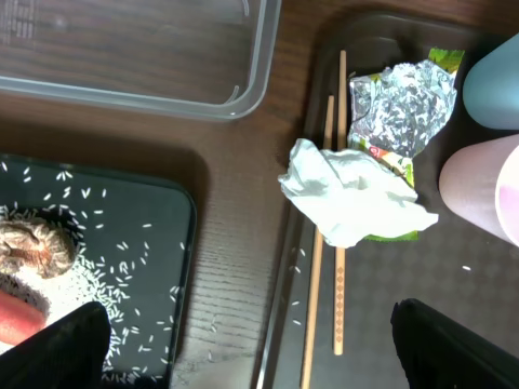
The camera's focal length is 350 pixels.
(1) As a diptych made by cutting this image in two, which panel shows the pink cup, right or left?
Solution: right
(2) On a round trip from its current spot to the pink cup and back, does the gripper's outbound leg head left in the camera view?
Solution: no
(3) Where should a robot be, left or right of the white napkin at pixel (x=356, y=200), to push it away from the side edge of the picture it's nearest?
Solution: right
